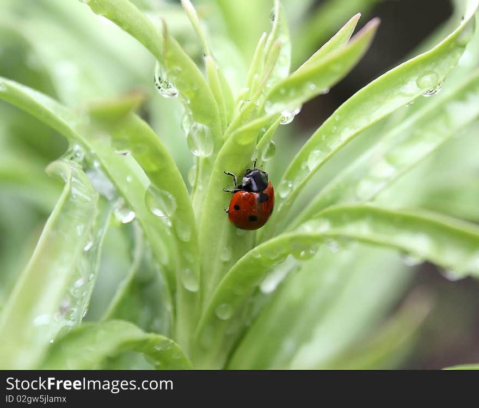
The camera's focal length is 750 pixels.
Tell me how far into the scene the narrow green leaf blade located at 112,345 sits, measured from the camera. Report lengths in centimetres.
7.0 centimetres.
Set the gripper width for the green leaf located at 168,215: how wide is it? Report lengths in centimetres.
0.4 centimetres.
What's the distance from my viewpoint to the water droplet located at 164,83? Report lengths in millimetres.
80 millimetres.
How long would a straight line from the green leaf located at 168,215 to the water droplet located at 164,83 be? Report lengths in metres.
0.014 metres.
